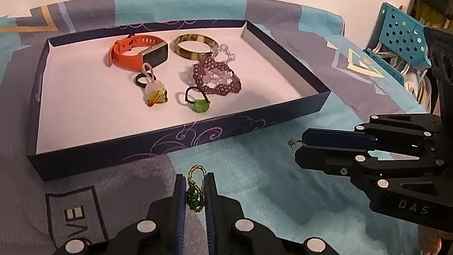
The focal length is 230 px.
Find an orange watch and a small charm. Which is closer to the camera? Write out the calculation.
Orange watch: at (156, 53), depth ≈ 25.3 cm
Small charm: at (194, 197), depth ≈ 12.1 cm
Depths: 12.1 < 25.3
Closer: small charm
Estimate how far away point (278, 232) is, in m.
0.15
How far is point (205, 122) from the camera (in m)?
0.17
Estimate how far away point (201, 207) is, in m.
0.12
